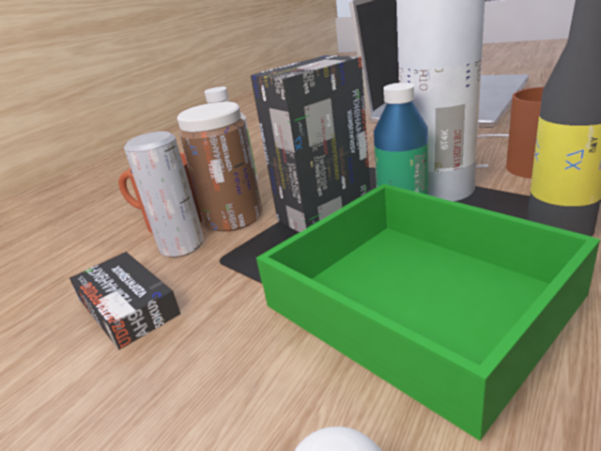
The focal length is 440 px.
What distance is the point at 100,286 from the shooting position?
0.42 metres

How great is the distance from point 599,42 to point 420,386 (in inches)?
11.90

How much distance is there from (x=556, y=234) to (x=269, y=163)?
294mm

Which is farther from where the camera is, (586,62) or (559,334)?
(586,62)

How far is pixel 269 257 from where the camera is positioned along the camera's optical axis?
1.248ft

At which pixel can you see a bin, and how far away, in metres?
[434,294], 0.381 metres

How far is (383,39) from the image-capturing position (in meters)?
0.86

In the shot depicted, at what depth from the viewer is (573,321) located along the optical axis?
0.34 m

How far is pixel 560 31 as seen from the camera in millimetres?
1318

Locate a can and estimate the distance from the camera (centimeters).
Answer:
(165,193), 46.6 centimeters

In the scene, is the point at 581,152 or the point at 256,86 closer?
the point at 581,152

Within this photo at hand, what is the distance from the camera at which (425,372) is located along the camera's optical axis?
274 mm

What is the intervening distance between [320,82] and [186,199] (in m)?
0.19

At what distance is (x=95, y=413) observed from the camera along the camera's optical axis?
325 mm

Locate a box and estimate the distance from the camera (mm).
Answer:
[314,136], 465 mm

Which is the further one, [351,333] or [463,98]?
[463,98]

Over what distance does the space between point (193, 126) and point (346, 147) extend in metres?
0.17

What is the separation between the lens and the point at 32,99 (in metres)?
0.78

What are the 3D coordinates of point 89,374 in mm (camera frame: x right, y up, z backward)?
(-172, -121, -362)

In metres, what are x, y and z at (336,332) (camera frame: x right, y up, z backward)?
(0.027, -0.080, -0.333)
